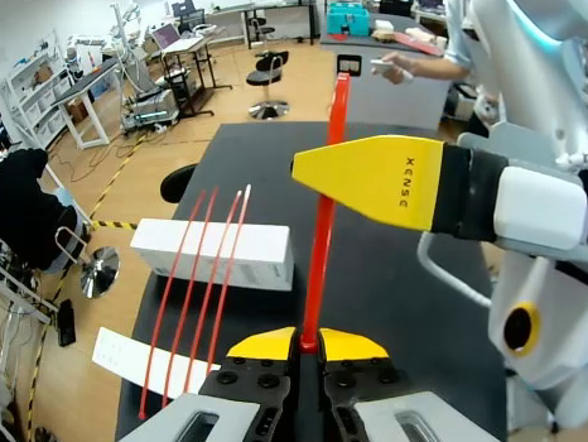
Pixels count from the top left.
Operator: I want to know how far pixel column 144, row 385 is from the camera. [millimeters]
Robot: 261mm.
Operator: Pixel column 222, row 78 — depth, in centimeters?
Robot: Looks like 304.7cm.
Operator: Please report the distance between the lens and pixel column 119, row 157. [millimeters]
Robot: That's 2193mm.
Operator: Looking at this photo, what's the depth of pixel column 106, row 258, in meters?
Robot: 1.450m.
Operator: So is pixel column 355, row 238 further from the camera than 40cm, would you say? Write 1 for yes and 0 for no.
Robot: 1
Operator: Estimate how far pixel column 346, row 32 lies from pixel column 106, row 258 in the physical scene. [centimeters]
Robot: Around 219.8cm.
